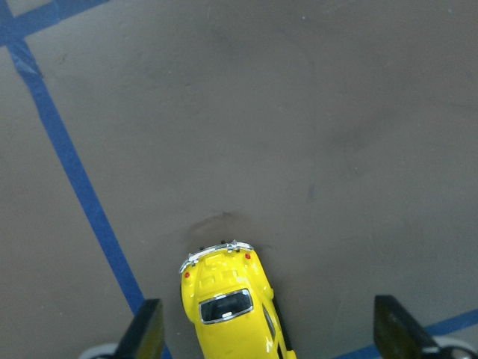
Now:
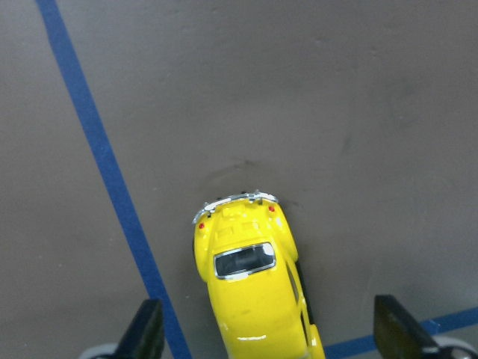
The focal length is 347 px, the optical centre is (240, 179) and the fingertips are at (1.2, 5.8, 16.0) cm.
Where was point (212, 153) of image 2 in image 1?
[193, 208]
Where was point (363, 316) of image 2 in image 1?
[334, 339]
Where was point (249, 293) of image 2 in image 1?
[231, 335]
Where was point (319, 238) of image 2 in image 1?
[292, 274]
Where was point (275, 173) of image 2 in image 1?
[250, 222]
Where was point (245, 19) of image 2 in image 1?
[215, 92]
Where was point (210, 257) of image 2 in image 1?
[196, 304]
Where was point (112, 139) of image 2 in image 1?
[102, 201]
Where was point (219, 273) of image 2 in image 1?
[204, 319]
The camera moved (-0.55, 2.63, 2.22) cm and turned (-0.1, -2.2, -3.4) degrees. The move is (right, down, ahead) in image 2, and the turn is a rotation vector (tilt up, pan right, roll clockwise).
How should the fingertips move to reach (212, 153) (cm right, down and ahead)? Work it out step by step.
Same point in image 1: (193, 208)
Lens distortion: small
Without the rotation = (193, 208) rotated by (0.1, 2.2, 3.4) degrees = (205, 205)
Disparity in y = 205 - 153 = 52 px
Pixels from centre = 205 - 179 = 26 px
Depth = (focal length · move down - pixels from centre · move ahead) / disparity = (347 · 2.63 - 26 · 2.22) / 52 = (912.61 - 57.72) / 52 = 854.89 / 52 = 16.4 cm
Right of the camera = (x - centre x) · depth / focal length = (212 - 240) · 16.4 / 347 = -1.3 cm
Down from the camera = (y - centre y) · depth / focal length = (153 - 179) · 16.4 / 347 = -1.2 cm
Offset = (right, down, depth) - fingertips = (-1.3, -1.2, 16.4) - (1.2, 5.8, 16.0) = (-2.5, -7.0, 0.4) cm
Between the fingers? no
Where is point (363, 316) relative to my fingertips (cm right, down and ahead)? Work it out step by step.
Same point in image 1: (334, 339)
Lens distortion: small
Without the rotation = (334, 339) rotated by (0.1, 2.2, 3.4) degrees = (339, 346)
Disparity in y = 346 - 316 = 30 px
Pixels from centre = 346 - 179 = 167 px
Depth = (focal length · move down - pixels from centre · move ahead) / disparity = (347 · 2.63 - 167 · 2.22) / 30 = (912.61 - 370.74) / 30 = 541.87 / 30 = 18.1 cm
Right of the camera = (x - centre x) · depth / focal length = (363 - 240) · 18.1 / 347 = 6.4 cm
Down from the camera = (y - centre y) · depth / focal length = (316 - 179) · 18.1 / 347 = 7.1 cm
Offset = (right, down, depth) - fingertips = (6.4, 7.1, 18.1) - (1.2, 5.8, 16.0) = (5.2, 1.3, 2.1) cm
Between the fingers? no
